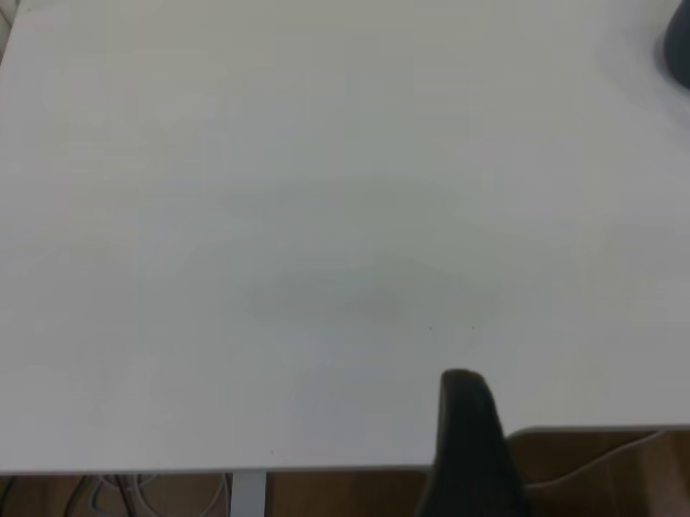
* **closer to viewer the spot at [472, 313] vs the spot at [582, 28]:** spot at [472, 313]
* **the spot at [654, 352] depth (from camera) (centimeters):** 48
* **the spot at [218, 88] depth value (centimeters):** 60
* **the spot at [564, 250] distance from the spot at [218, 88] (centimeters):** 33
* **the spot at [582, 28] to the spot at [472, 313] straight line (centimeters):** 31
* **camera-to-spot at [564, 250] distance (centimeters):** 52
* **depth of the spot at [195, 321] (centimeters):** 50
* **the spot at [211, 455] camera distance (centimeters):** 46
